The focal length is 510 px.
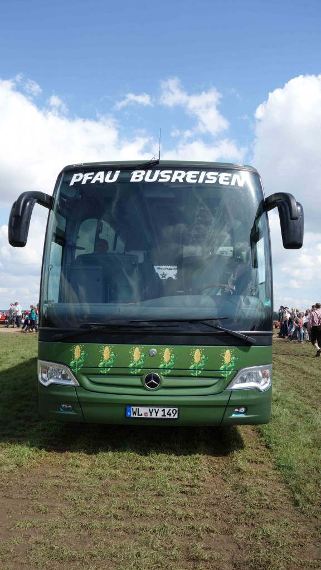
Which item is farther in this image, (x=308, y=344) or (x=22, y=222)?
(x=308, y=344)

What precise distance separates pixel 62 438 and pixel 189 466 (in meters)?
1.74

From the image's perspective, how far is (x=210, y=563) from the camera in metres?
3.01

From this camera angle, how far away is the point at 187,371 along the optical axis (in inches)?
199

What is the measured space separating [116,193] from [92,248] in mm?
673

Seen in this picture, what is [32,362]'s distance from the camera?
13.8 meters

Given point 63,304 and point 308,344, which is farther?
point 308,344

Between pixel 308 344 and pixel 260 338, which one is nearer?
pixel 260 338

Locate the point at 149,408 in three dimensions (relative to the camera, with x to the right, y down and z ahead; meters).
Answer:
(-0.11, 1.21, 5.06)

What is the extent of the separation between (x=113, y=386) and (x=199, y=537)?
203cm

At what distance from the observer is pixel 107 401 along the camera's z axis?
5.09m

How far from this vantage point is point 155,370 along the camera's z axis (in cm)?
506

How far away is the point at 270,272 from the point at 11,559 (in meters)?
3.61

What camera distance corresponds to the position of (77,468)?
4.71 meters

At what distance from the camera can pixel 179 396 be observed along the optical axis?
504cm

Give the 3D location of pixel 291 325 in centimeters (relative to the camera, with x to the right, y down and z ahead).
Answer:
(716, 225, 2819)

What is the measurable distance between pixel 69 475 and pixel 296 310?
79.9 feet

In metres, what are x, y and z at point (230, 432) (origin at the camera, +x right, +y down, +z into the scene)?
(0.87, 1.83, 6.38)

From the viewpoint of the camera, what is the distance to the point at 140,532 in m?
3.35

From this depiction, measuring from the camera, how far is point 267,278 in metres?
5.38

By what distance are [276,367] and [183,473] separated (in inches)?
405
